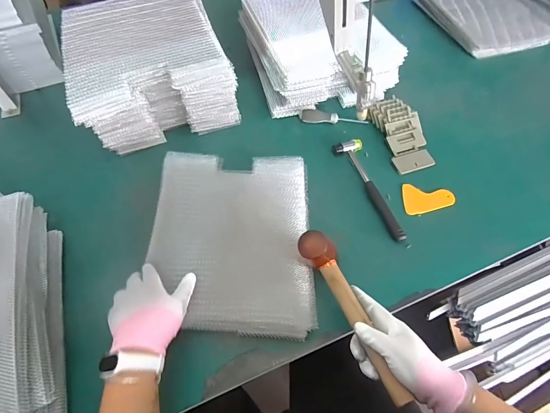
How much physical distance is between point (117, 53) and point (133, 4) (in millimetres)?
189

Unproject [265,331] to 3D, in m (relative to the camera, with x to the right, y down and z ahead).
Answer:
(-0.014, 0.188, 0.479)

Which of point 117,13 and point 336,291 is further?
point 117,13

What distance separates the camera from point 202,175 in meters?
0.606

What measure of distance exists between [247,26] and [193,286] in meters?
0.653

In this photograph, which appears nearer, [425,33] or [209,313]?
[209,313]

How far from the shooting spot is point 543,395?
902 millimetres

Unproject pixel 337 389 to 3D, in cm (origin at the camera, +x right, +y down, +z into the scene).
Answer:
(11.9, 34.8, 60.6)

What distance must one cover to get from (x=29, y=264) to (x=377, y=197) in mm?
587

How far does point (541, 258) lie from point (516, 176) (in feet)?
0.690

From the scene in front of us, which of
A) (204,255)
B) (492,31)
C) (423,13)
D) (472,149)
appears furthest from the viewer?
(423,13)

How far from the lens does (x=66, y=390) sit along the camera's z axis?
1.448ft

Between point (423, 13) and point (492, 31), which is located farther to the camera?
point (423, 13)

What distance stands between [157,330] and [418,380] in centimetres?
31.8

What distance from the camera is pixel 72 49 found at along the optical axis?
0.592 metres

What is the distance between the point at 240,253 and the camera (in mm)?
555

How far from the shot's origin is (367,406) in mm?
536

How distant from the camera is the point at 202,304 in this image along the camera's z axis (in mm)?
485

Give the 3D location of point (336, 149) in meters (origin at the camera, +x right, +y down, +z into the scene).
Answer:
(0.131, -0.121, 0.677)

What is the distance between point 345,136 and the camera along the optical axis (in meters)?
0.719

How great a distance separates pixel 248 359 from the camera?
0.480 metres

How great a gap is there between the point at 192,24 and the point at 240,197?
13.80 inches

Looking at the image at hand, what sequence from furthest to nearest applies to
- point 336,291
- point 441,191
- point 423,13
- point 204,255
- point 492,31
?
1. point 423,13
2. point 492,31
3. point 441,191
4. point 204,255
5. point 336,291
